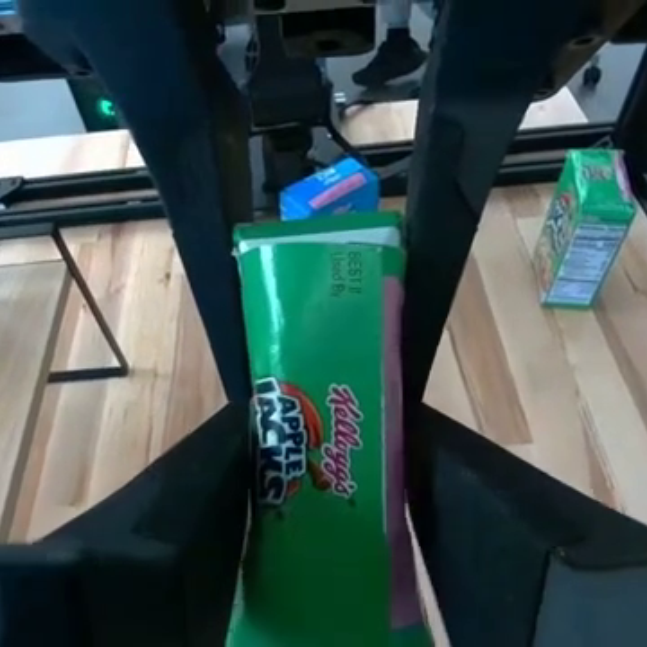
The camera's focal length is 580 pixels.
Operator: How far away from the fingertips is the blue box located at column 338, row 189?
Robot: Distance from the claw tips to the blue box located at column 338, row 189 is estimated at 15.5 in.
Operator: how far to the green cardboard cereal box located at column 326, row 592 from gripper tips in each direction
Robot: In the tool frame, the green cardboard cereal box located at column 326, row 592 is offset from the fingertips by 0.1 in to the left, 0.4 in down and 1.2 in back.
